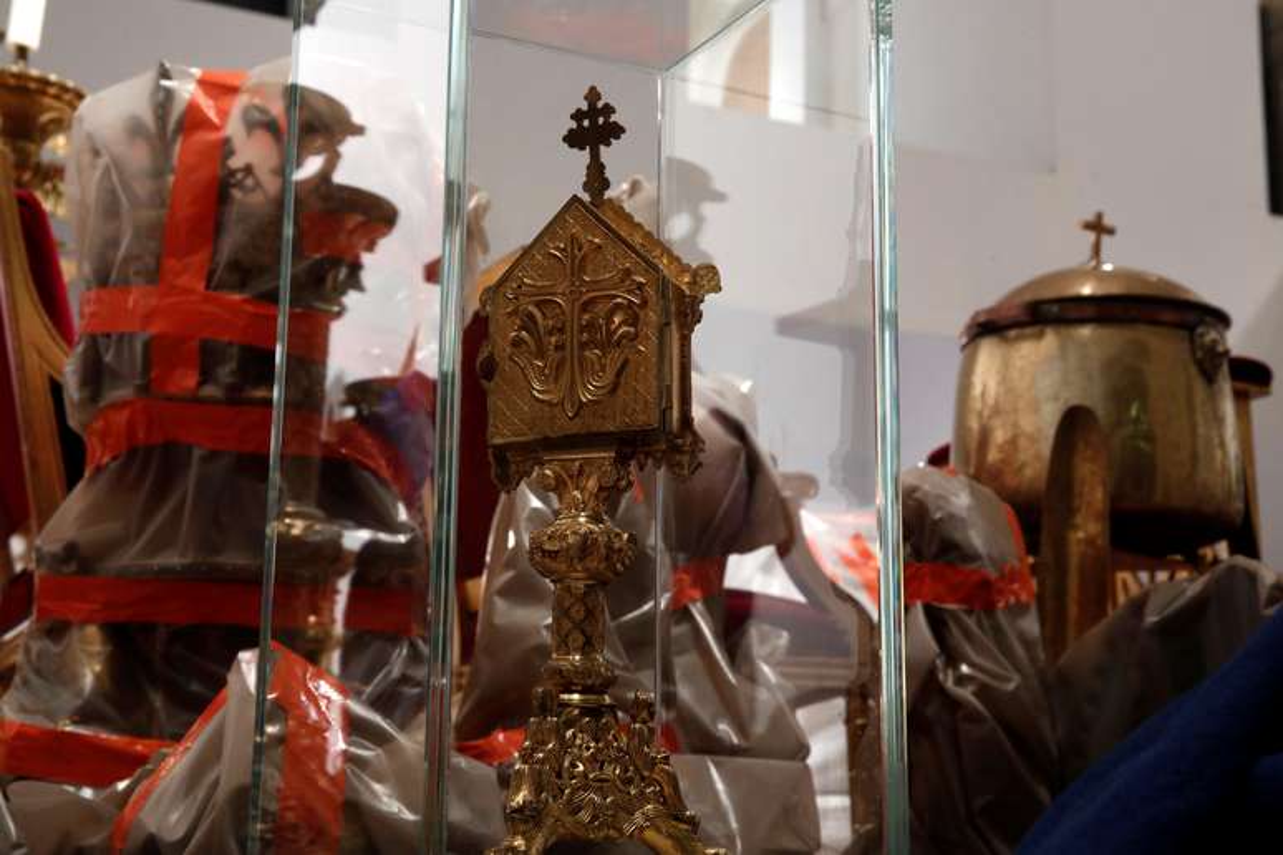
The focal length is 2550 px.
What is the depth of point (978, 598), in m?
2.310
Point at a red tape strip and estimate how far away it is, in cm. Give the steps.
Pixel: (217, 603)
Edges: (35, 597), (413, 610)
Size in pixels = √((413 − 35)² + (610 − 597)²) = 378 px
True size ≈ 33.3 cm
Depth = focal length × true size ÷ size in pixels = 2550 × 33.3 ÷ 378 = 224.6 cm
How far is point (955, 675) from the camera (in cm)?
225.3
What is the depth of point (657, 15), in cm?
173.7
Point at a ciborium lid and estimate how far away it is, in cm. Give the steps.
Pixel: (1096, 297)
Edges: (967, 323), (1222, 310)
Size in pixels = √((1222 − 967)² + (323 − 310)²) = 255 px
True size ≈ 29.2 cm
Depth = focal length × true size ÷ size in pixels = 2550 × 29.2 ÷ 255 = 292.0 cm
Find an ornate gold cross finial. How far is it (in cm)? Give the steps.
Pixel: (594, 140)
Edges: (594, 86), (595, 204)
Size in pixels = √((595 − 594)² + (204 − 86)²) = 118 px
True size ≈ 7.4 cm
Depth = focal length × true size ÷ size in pixels = 2550 × 7.4 ÷ 118 = 159.9 cm
